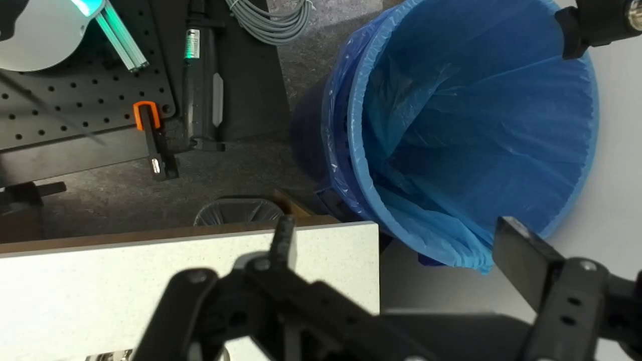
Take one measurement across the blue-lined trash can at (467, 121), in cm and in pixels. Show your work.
Real size ≈ 57.6 cm
Edges: (328, 82), (593, 158)
Apparent size = sqrt((593 - 328)^2 + (158 - 82)^2) = 276 px
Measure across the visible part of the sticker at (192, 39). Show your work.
Real size ≈ 4.0 cm
Edges: (191, 59), (194, 29)
Apparent size = sqrt((194 - 191)^2 + (59 - 29)^2) = 30 px
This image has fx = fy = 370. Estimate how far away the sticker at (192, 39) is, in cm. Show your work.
Depth = focal length * real size / apparent size = 370 * 4.0 / 30 = 49.3 cm
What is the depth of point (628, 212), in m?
0.710
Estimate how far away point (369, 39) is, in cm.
70.3
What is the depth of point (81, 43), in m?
0.472
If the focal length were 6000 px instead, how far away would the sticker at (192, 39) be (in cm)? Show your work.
Depth = focal length * real size / apparent size = 6000 * 4.0 / 30 = 800.0 cm
